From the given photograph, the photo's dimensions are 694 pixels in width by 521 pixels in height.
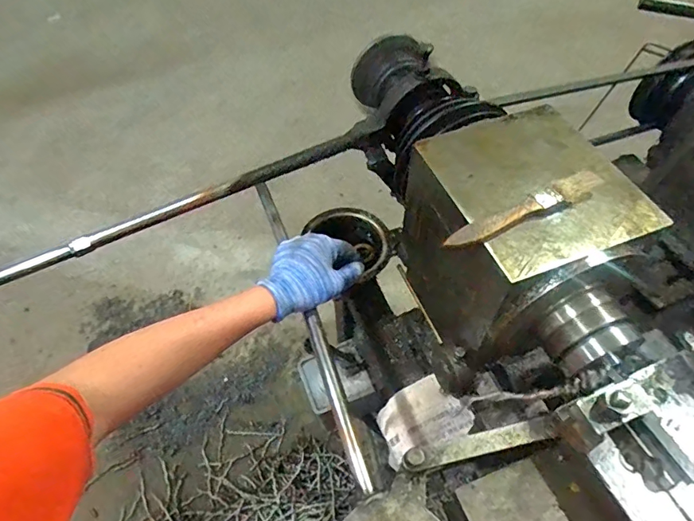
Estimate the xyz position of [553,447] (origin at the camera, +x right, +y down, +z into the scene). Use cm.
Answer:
(18.4, 16.6, 40.7)

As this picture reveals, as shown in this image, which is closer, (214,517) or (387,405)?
(387,405)

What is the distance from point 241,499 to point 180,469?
0.189 m

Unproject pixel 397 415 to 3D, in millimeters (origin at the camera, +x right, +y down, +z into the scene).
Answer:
(67, 204, 604)

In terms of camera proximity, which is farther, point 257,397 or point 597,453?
point 257,397

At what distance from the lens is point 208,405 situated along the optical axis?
1.318 meters

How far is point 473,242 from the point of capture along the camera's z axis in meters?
0.363

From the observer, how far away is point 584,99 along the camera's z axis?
1.507 meters

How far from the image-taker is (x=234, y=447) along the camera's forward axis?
1262 mm

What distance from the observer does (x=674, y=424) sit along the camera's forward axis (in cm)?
38.0

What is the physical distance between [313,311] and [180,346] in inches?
5.65

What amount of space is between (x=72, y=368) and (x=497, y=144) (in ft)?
1.366

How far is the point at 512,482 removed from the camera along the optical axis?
0.392 meters

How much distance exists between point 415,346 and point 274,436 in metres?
0.789

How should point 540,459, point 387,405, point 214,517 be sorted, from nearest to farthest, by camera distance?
1. point 540,459
2. point 387,405
3. point 214,517

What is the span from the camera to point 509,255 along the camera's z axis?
0.364 m

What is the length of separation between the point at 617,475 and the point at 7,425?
434mm

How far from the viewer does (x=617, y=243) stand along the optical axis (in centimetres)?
36.7

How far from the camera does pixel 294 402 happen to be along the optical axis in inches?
52.12

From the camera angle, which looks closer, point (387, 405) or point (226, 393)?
point (387, 405)

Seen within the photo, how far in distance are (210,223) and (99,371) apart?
127.8 cm

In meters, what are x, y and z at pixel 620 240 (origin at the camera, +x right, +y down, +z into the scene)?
(0.219, -0.016, 0.367)

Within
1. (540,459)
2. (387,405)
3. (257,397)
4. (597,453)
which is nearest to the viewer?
(597,453)
